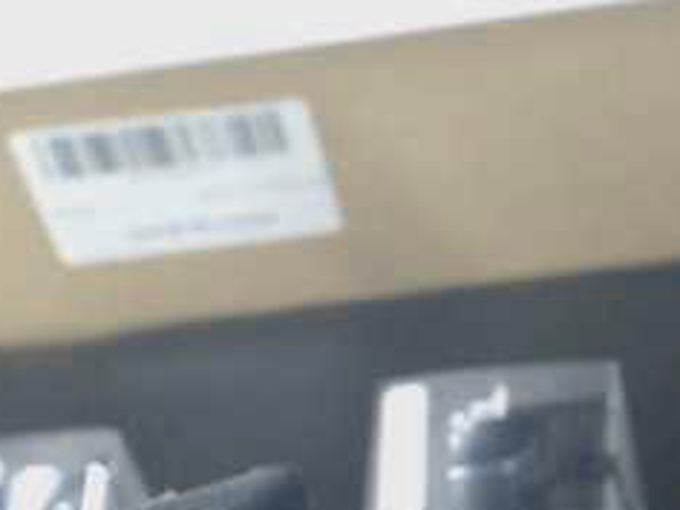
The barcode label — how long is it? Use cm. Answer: 7.2 cm
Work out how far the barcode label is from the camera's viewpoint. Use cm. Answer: 44.0 cm
